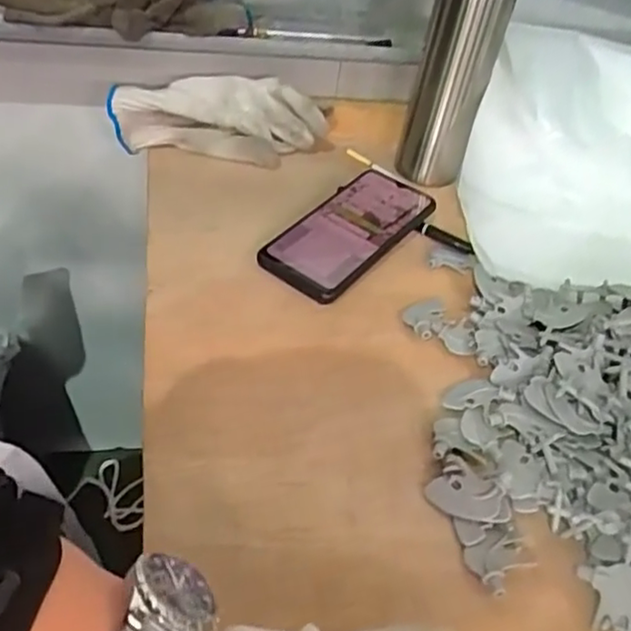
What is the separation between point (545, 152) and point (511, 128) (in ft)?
0.14

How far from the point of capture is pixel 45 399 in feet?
3.10

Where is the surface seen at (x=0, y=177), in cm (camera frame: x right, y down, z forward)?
(-33.4, -14.6, 68.5)

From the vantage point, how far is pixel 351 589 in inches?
13.83

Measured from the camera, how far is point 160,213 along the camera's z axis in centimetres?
55.7

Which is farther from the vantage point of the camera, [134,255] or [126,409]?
[126,409]

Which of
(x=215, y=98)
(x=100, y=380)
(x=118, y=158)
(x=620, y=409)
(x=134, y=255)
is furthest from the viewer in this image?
(x=100, y=380)

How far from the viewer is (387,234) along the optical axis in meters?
0.55

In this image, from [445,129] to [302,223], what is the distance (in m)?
0.20

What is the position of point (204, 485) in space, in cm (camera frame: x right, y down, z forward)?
(-6.4, 9.8, 37.1)

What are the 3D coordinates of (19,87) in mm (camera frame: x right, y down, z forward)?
(-294, -226, 642)

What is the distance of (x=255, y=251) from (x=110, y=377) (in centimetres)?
49.1

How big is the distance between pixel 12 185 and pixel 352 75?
1.256 ft

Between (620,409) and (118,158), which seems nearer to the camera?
(620,409)

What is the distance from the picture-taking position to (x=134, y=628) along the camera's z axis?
250 millimetres

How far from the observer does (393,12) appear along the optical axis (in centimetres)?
71.8

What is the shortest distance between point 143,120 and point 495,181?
33.5cm

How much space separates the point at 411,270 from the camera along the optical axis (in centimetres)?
54.1

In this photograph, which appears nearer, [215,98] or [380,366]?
[380,366]

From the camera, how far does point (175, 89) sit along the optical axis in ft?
1.99

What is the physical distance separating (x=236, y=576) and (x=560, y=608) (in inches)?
6.97

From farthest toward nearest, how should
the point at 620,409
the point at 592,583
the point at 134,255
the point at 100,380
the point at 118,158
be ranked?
1. the point at 100,380
2. the point at 134,255
3. the point at 118,158
4. the point at 620,409
5. the point at 592,583

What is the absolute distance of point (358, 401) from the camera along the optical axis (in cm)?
43.7
